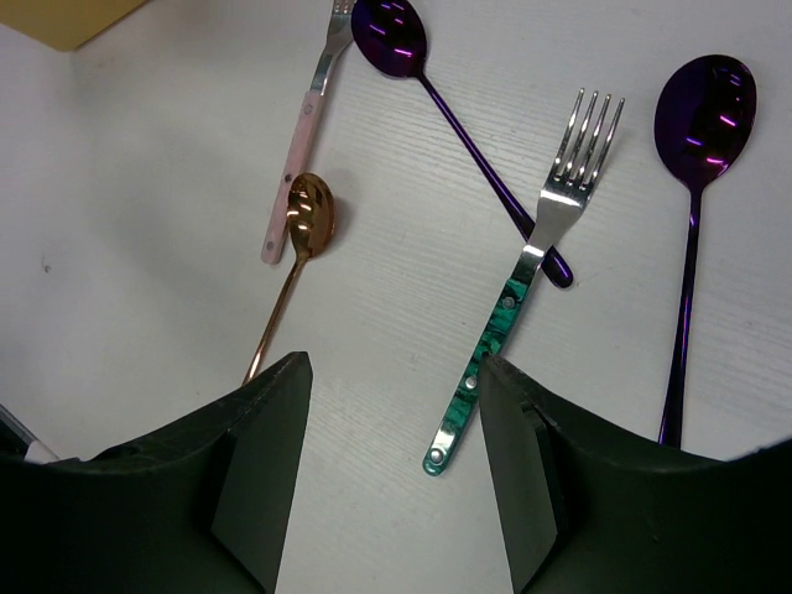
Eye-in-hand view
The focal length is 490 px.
To give the gold spoon seen at 312,207 more sideways clearance from the teal-handled fork seen at 571,185, which way should the gold spoon seen at 312,207 be slid in the image, left or right? Answer in JSON. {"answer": "left"}
If someone at the camera is told to take the rightmost of the two, which do they pick, the purple spoon seen at 389,31 or the teal-handled fork seen at 571,185? Answer in JSON. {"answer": "the teal-handled fork"}
If the photo is trimmed a little at a time from the top, which of the purple spoon seen at 389,31 or the gold spoon seen at 312,207 gets cut off first? Answer in JSON. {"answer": "the purple spoon"}
